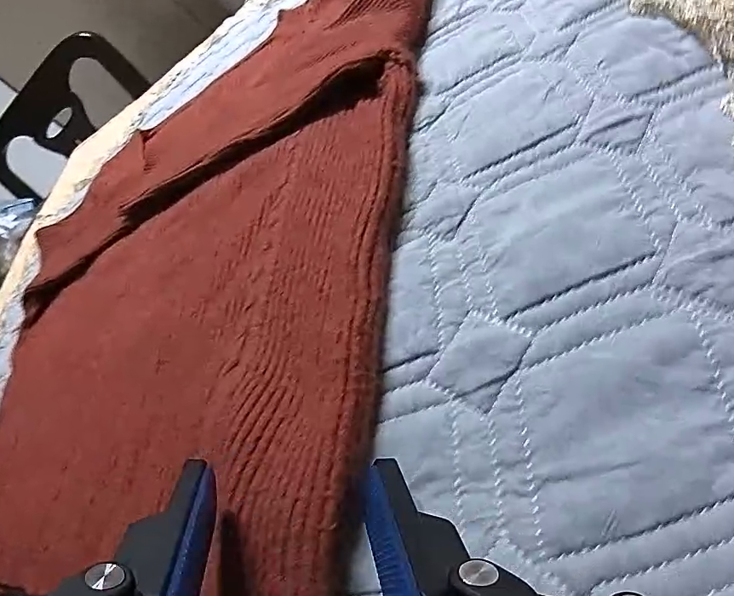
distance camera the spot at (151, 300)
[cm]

23.3cm

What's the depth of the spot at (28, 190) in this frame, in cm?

93.1cm

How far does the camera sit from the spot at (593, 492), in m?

0.093m

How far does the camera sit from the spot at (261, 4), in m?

0.530m

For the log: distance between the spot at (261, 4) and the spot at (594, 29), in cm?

47.5cm

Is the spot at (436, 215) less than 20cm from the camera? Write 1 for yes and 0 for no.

1

